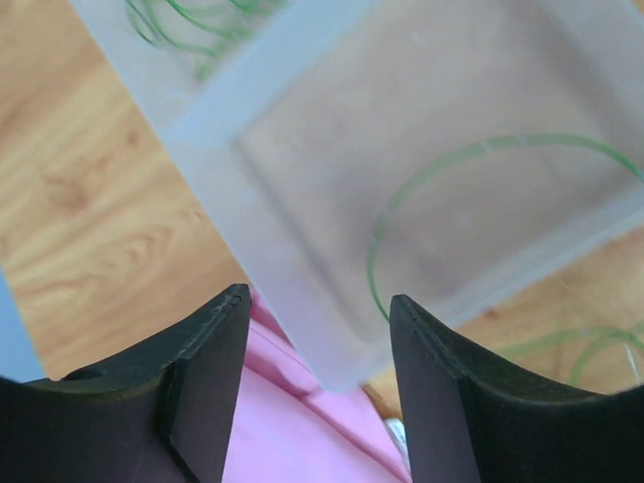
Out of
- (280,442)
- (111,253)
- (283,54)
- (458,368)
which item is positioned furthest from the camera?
(111,253)

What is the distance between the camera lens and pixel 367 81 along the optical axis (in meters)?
0.221

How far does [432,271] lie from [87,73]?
261 millimetres

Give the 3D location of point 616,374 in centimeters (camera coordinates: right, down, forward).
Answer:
(13.5, 6.1, 19.7)

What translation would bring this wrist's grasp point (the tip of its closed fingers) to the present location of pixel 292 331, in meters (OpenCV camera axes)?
(-0.013, 0.021, 0.047)

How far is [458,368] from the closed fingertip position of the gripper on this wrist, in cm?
7.2

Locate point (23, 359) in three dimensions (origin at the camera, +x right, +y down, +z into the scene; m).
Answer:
(-0.252, 0.100, 0.361)

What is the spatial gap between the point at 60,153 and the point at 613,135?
0.337m

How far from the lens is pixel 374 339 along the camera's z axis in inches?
9.34

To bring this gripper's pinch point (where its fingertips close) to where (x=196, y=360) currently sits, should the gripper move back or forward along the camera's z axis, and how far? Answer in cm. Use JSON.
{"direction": "back", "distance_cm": 6.0}

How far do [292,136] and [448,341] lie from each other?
16.9 centimetres

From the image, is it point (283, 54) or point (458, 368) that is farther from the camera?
point (283, 54)

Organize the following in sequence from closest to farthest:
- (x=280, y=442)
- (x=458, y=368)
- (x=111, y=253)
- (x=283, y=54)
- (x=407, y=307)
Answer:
1. (x=458, y=368)
2. (x=407, y=307)
3. (x=283, y=54)
4. (x=280, y=442)
5. (x=111, y=253)

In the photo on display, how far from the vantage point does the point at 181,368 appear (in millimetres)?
80

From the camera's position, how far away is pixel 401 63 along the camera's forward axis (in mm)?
214

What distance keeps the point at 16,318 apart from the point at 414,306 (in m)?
0.379

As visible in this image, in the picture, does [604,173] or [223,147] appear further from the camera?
[223,147]

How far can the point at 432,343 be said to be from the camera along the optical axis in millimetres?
96

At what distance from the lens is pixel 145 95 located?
21.9 centimetres

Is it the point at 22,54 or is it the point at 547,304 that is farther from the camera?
the point at 22,54

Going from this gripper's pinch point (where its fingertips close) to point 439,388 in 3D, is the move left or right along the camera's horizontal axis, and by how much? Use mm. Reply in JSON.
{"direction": "right", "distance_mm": 24}

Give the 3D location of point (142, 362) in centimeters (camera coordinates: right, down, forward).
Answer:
(-3.4, 2.3, 8.2)

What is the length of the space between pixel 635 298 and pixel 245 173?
20.3 centimetres

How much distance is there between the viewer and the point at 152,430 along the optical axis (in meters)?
0.067

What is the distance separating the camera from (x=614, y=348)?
19.6 cm

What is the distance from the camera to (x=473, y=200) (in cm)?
21.1

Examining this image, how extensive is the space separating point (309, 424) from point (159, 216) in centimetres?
16.0
